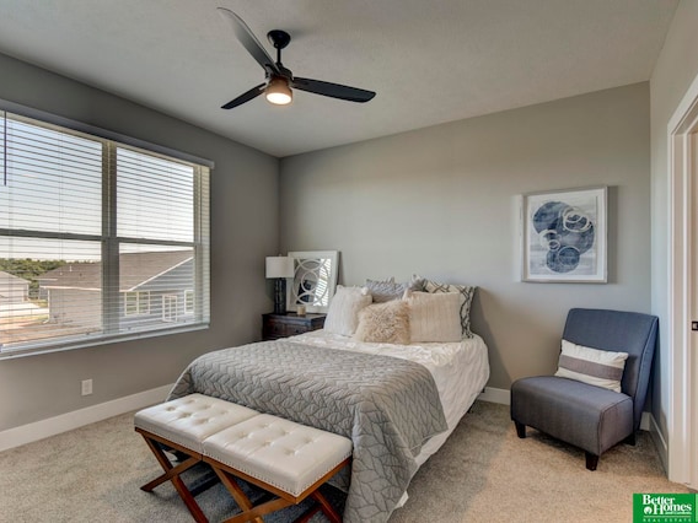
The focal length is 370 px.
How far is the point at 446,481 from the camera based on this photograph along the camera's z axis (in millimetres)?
2185

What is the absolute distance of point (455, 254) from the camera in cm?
368

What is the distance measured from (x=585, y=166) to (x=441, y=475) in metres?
2.68

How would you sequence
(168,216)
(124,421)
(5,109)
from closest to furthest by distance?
(5,109)
(124,421)
(168,216)

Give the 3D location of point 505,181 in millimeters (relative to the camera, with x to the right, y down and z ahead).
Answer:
(1459, -747, 3444)

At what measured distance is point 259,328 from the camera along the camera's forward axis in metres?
4.57

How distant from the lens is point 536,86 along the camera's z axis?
2977 mm

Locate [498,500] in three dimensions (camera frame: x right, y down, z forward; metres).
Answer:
(0.81, 1.30, 2.01)

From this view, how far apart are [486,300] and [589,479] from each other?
63.9 inches

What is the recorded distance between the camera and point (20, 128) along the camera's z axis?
268 cm

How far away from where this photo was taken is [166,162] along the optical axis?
366cm

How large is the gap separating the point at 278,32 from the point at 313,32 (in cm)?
22

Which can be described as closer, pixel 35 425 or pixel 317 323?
pixel 35 425

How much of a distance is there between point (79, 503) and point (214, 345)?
2.08 m

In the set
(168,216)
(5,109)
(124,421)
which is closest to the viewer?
(5,109)

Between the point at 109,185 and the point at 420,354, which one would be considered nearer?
the point at 420,354

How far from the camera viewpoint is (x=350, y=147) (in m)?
4.38

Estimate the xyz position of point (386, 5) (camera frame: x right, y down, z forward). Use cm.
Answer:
(21, -143, 208)

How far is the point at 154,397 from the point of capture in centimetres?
348

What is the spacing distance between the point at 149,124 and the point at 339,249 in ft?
7.52

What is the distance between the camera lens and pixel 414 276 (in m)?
3.78

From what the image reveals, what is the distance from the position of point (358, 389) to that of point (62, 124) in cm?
295
